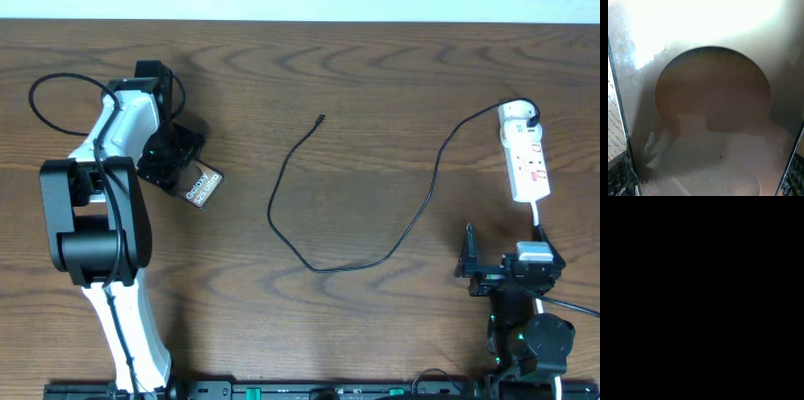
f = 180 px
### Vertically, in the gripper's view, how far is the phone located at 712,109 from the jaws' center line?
3.2 centimetres up

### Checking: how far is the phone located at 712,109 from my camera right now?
8.0 centimetres

